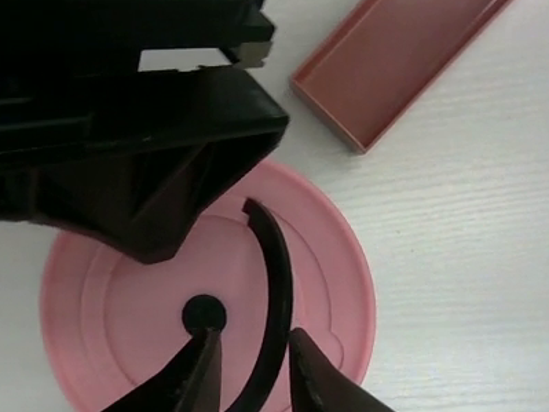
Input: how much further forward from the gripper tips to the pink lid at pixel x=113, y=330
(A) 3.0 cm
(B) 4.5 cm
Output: A
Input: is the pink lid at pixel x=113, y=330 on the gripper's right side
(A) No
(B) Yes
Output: A
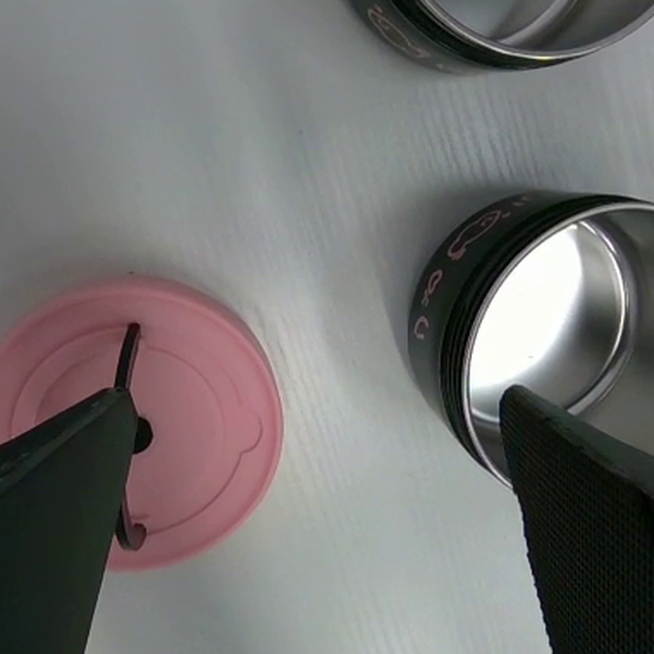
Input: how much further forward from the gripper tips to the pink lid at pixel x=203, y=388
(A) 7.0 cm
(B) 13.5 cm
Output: A
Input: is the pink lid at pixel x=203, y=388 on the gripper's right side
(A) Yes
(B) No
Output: B
